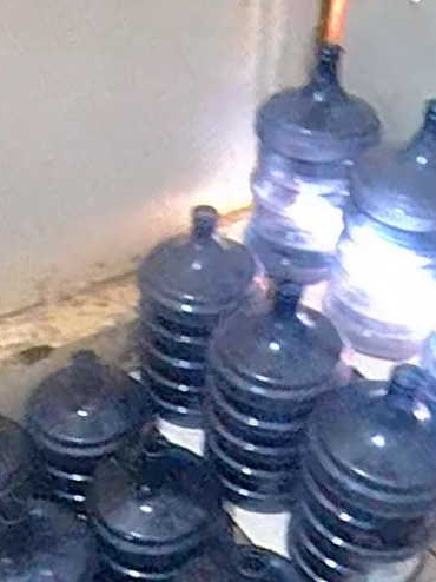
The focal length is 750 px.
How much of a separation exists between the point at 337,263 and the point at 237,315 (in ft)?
0.847

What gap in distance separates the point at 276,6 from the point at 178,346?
805mm

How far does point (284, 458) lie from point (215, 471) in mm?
157

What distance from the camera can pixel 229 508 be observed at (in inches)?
58.63

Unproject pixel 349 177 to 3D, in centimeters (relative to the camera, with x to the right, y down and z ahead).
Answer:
(25.6, -22.0, 148.2)

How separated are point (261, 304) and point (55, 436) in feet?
1.604

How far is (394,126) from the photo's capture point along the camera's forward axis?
1693mm

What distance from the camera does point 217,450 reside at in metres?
1.486

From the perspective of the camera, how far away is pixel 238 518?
58.13 inches

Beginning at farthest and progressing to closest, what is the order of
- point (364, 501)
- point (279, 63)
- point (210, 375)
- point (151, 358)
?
point (279, 63) → point (151, 358) → point (210, 375) → point (364, 501)

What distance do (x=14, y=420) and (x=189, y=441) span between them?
0.353 metres

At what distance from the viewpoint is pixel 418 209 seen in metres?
1.392

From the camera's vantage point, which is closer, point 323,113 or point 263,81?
point 323,113

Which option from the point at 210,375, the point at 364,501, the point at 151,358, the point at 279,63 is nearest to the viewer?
the point at 364,501

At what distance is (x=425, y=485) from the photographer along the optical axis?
3.873ft

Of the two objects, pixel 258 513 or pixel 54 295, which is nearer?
pixel 258 513

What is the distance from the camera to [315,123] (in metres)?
1.555

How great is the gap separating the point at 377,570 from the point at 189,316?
595 mm

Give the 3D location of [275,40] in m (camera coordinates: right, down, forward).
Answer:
(0.132, -0.576, 1.779)

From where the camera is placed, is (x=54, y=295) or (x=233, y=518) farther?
(x=54, y=295)

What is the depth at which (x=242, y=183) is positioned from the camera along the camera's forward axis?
6.271 feet

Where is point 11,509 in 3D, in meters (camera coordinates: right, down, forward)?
(-0.375, 0.396, 1.335)

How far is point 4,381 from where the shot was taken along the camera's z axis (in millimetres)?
1509
